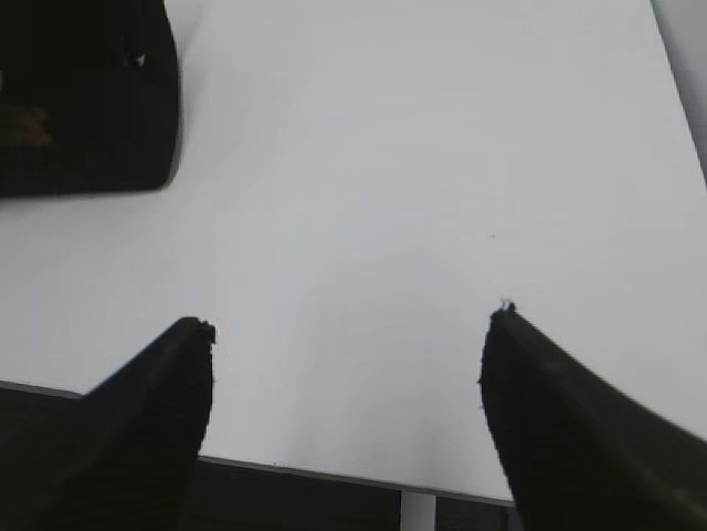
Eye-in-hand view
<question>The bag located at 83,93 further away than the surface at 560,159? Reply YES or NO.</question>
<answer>NO</answer>
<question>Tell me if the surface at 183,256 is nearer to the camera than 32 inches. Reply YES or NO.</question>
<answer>YES</answer>
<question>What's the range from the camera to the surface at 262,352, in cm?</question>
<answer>33.6 centimetres</answer>
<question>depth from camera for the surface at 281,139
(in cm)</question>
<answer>43.3 centimetres</answer>
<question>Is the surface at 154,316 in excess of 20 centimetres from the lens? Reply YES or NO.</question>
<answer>YES</answer>
